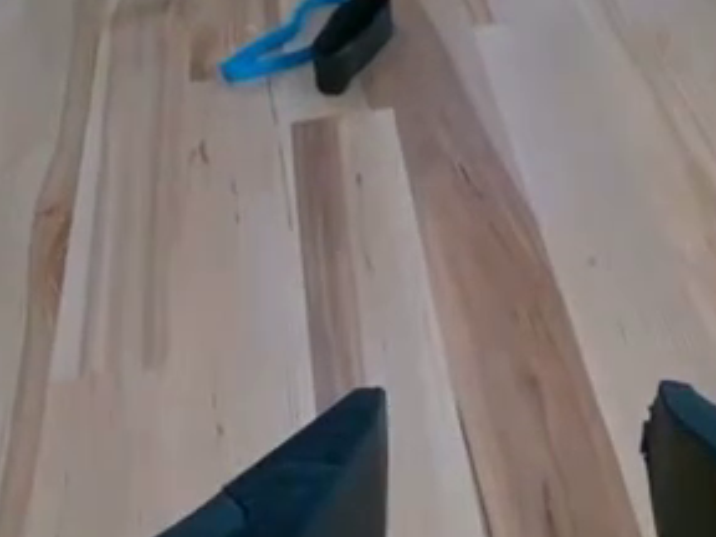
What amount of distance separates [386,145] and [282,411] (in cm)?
12.6

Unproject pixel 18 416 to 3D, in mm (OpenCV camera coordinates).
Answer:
(-108, 48, 273)

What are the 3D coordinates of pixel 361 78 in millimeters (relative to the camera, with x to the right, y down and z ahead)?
(3, -85, 363)

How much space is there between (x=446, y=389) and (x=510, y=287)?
0.151 feet

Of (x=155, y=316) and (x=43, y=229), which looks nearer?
(x=155, y=316)

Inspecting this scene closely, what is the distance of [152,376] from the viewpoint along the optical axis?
27.6cm

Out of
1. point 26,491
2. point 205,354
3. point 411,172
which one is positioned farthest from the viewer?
point 411,172

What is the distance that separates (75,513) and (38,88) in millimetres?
217

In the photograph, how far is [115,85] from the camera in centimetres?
38.1

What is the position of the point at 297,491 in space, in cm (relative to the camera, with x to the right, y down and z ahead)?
(-0.5, 2.0, 7.3)

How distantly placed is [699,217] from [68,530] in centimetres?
23.5

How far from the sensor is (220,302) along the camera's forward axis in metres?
0.292

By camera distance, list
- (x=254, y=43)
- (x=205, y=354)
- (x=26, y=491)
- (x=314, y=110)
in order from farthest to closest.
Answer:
(x=254, y=43)
(x=314, y=110)
(x=205, y=354)
(x=26, y=491)

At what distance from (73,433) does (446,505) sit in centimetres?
12.1

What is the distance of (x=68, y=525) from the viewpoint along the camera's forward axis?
24.6cm

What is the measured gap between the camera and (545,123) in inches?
12.96

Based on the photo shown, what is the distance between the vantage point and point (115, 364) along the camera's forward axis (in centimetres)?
28.1

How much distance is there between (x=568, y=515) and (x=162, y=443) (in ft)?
0.414

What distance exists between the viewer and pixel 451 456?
0.242 meters

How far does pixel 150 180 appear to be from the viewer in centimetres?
33.8

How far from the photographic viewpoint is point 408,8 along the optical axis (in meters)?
0.393

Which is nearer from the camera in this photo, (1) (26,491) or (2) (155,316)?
(1) (26,491)

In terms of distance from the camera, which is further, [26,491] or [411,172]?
[411,172]
